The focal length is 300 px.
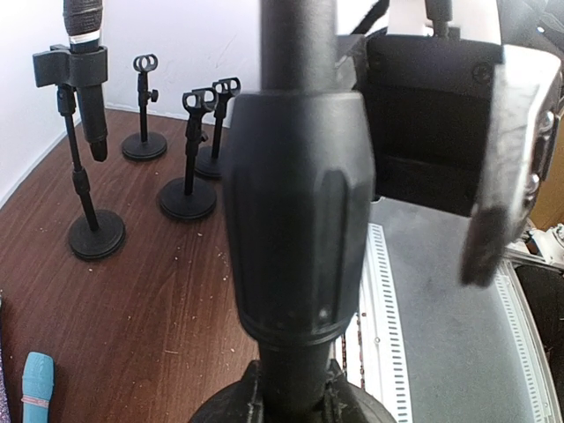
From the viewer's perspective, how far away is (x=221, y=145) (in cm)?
68.2

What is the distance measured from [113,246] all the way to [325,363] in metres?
0.480

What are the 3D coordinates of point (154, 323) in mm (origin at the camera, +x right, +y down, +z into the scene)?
(-198, 152, 387)

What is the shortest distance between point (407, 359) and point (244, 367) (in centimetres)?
27.2

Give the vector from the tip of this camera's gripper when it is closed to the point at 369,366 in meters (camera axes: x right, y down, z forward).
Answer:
(0.126, 0.178, 0.328)

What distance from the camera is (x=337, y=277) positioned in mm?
49

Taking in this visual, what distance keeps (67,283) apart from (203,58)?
646 millimetres

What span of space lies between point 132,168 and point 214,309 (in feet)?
1.245

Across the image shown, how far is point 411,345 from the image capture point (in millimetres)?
460

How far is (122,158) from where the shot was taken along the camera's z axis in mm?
607

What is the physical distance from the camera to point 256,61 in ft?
2.339

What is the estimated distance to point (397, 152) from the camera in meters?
0.116

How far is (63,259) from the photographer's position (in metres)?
0.404

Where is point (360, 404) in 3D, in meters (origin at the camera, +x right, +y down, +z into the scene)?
(0.018, 0.048, 0.065)

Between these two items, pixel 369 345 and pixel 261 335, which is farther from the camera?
pixel 369 345

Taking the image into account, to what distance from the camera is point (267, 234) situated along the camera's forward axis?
0.152 ft

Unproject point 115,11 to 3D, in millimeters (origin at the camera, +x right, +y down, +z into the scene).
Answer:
(-481, -576, 578)

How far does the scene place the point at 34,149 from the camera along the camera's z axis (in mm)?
526

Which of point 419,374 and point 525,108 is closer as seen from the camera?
point 525,108

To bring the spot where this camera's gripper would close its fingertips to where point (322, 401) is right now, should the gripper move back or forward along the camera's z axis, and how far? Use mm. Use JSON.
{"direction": "back", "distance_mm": 17}

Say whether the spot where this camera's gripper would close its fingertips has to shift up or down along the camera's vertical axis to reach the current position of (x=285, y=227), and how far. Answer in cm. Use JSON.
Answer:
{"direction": "up", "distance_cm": 5.2}

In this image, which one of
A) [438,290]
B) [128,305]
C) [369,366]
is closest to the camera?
[128,305]

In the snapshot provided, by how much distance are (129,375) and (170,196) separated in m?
0.336

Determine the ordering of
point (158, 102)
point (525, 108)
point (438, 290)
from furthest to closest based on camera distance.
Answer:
point (158, 102)
point (438, 290)
point (525, 108)

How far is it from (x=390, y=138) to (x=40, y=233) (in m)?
0.593

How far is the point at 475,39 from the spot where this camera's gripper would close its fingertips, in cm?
18.9

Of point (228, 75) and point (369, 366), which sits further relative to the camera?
point (228, 75)
